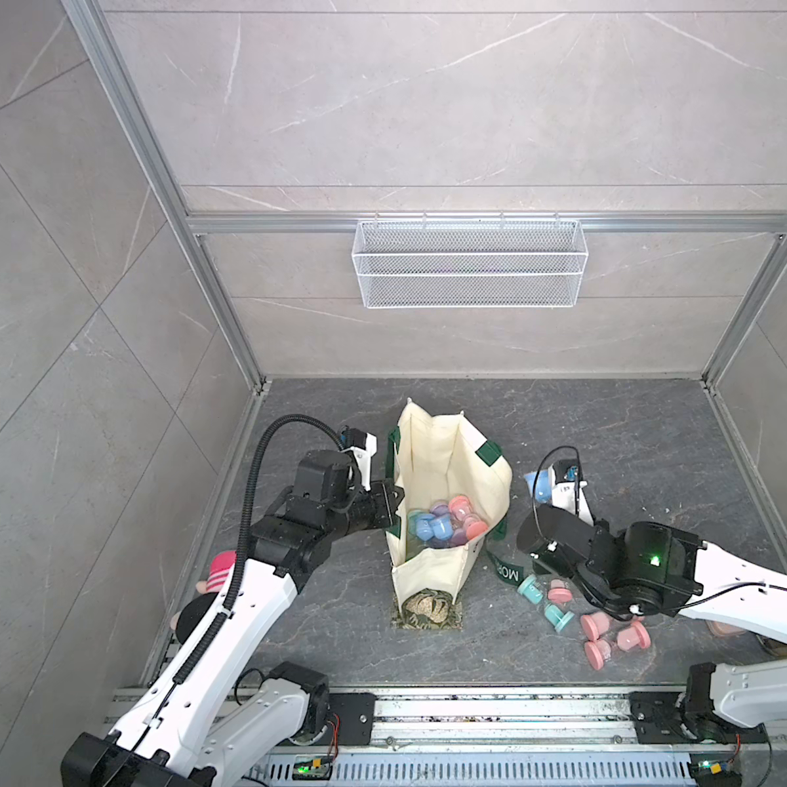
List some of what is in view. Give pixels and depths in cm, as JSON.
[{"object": "cream canvas tote bag", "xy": [441, 456], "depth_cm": 96.2}, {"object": "pink hourglass in bag", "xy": [461, 507], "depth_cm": 91.5}, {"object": "blue hourglass", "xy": [443, 526], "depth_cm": 86.4}, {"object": "pink hourglass", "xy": [636, 636], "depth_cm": 81.6}, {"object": "aluminium base rail", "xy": [446, 739], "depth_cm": 74.4}, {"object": "white wire mesh basket", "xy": [538, 268], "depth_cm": 90.3}]
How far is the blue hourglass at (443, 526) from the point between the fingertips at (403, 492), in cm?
13.0
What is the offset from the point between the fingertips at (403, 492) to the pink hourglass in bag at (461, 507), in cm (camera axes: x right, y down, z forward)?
9.5, 5.1, 13.7
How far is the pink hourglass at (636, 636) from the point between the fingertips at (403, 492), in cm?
46.9
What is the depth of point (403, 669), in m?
0.803
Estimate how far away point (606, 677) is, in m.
0.792
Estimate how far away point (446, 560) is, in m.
0.724
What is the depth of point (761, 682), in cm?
57.7
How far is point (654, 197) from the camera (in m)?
0.914
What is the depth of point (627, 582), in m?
0.460
